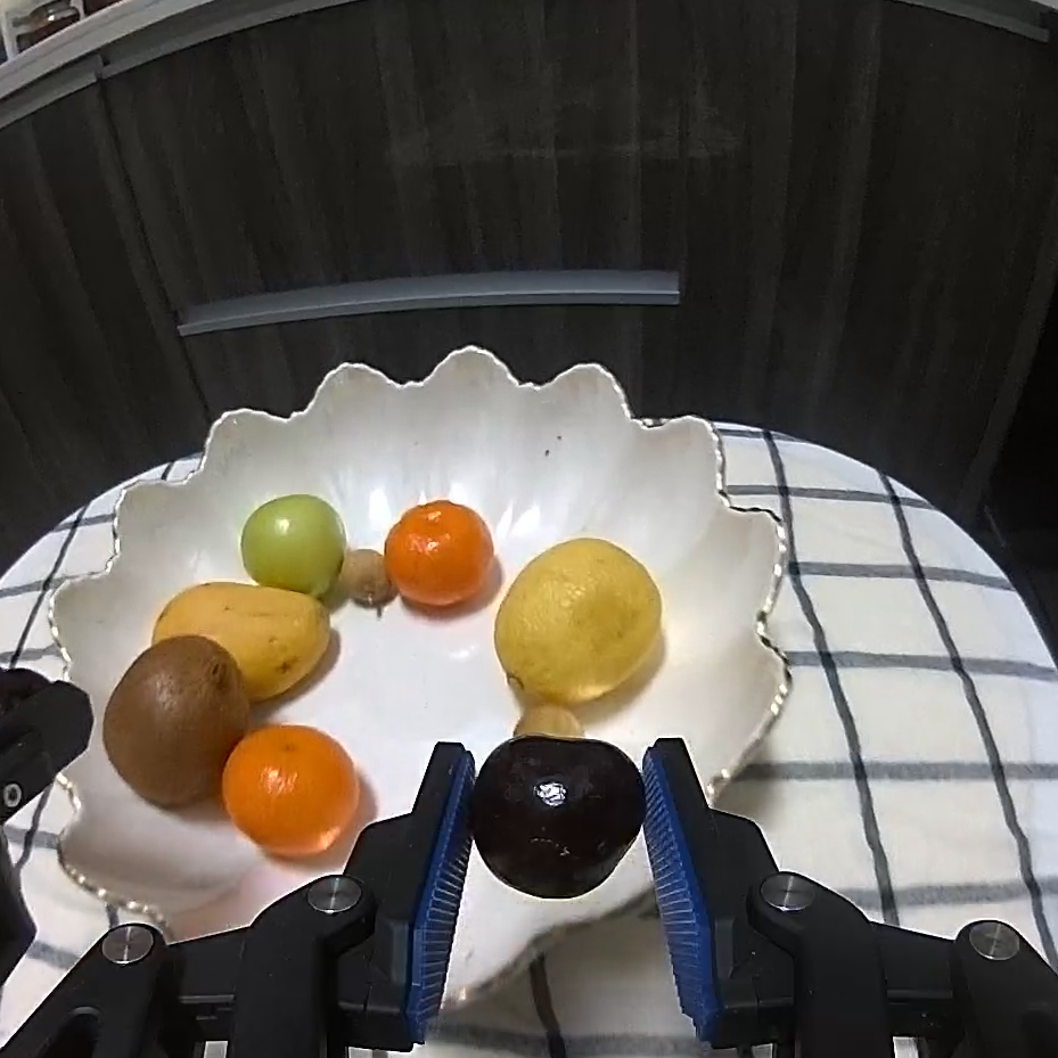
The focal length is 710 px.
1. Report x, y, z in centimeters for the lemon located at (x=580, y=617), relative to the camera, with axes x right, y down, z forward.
(0.8, 1.4, 23.4)
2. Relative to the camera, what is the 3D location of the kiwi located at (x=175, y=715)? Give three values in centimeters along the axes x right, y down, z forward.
(-12.6, 4.6, 20.5)
